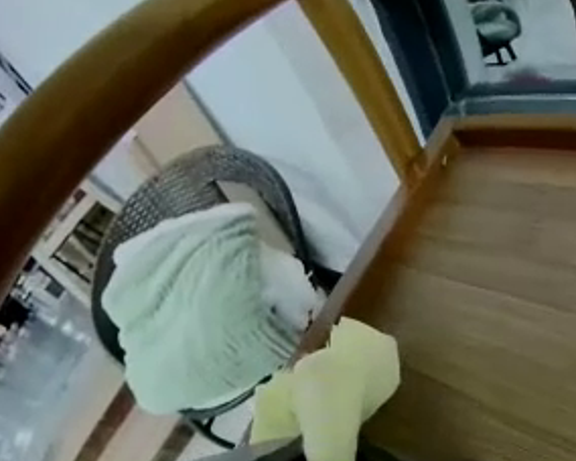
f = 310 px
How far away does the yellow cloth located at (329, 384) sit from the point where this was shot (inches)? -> Close to 3.4 inches.
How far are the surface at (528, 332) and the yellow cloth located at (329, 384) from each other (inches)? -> Around 2.8 inches, point to point.
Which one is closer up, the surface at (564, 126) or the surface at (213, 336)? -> The surface at (564, 126), it seems.
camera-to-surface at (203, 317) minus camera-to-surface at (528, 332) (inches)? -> Roughly 14.8 inches farther from the camera.
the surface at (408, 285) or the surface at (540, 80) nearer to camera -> That's the surface at (408, 285).
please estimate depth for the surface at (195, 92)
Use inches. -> Somewhere near 28.2 inches.
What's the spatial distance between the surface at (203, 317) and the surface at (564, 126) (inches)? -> About 18.6 inches, straight-line.
